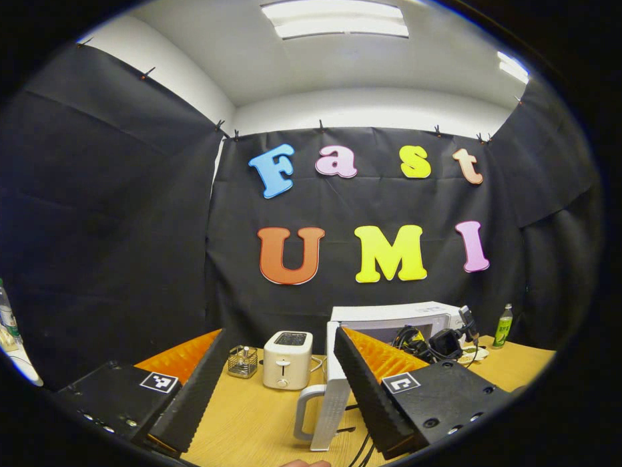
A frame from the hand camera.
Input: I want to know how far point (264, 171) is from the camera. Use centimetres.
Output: about 109.3 cm
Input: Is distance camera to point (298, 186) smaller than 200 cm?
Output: yes
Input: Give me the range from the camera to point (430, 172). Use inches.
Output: about 39.3 in
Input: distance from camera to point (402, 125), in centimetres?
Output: about 123.6 cm
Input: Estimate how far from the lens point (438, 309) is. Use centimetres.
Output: about 50.8 cm
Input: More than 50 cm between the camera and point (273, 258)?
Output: yes
